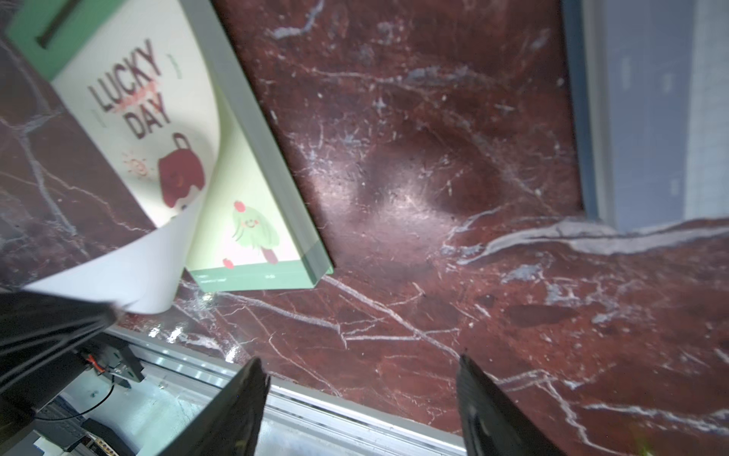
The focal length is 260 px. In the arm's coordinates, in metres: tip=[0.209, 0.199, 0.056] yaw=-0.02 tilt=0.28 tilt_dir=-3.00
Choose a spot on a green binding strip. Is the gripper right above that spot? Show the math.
Green binding strip: at (89, 16)
Where the gripper would land: (386, 276)
Offset right in the image ≈ -0.124 m
Offset up in the image ≈ 0.109 m
Image right, in the arm's axes = (cos(yaw), sin(yaw)) = (cos(-0.02), sin(-0.02)) = (1.000, -0.020)
Image up, in the arm's axes = (-sin(yaw), cos(yaw)) = (0.020, 1.000)
Move = offset right · image right + offset up · image up = -0.124 · (1.000, -0.020) + 0.109 · (0.020, 1.000) = (-0.122, 0.111) m
Goal = tip + move = (0.209, 0.199) + (-0.122, 0.111) = (0.087, 0.310) m
Length of the move = √((-0.122)² + 0.111²) = 0.165 m
Lined up (within 0.02 m)? 0.165 ≥ 0.02, so no
